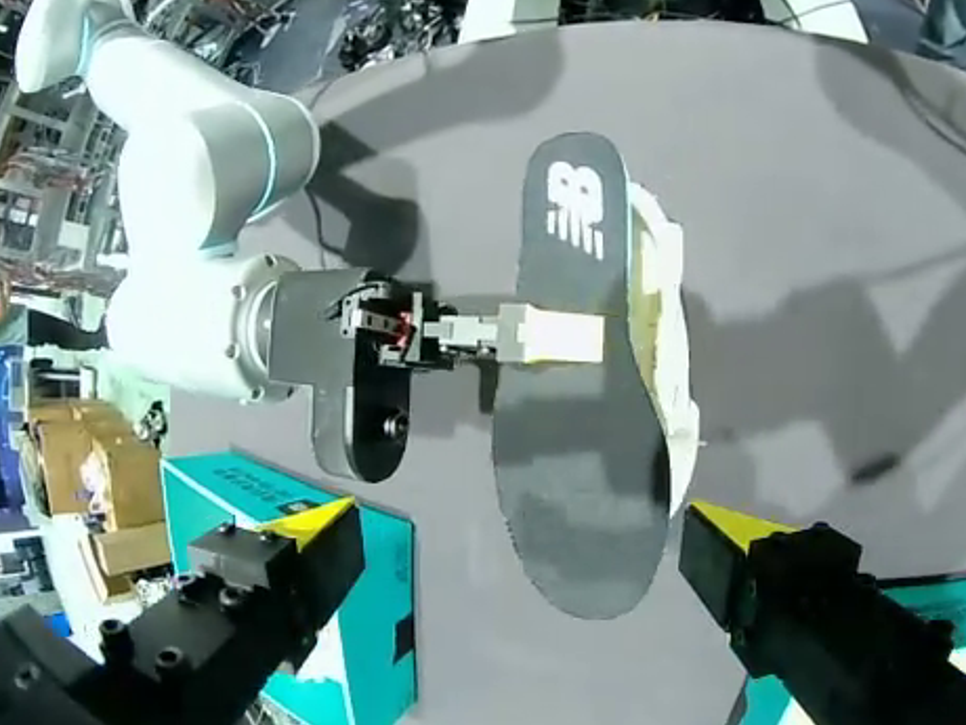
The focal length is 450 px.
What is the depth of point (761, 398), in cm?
37.0
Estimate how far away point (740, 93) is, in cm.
38.6
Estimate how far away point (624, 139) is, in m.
0.422
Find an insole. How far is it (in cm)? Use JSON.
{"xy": [578, 436], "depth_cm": 21.2}
